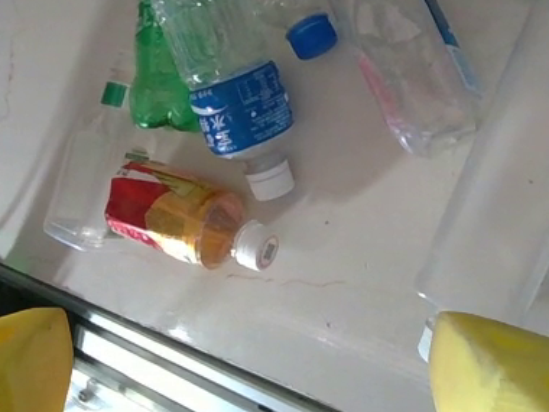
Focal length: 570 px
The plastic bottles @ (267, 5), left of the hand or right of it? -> right
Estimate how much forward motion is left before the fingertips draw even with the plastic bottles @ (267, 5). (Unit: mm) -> about 311 mm
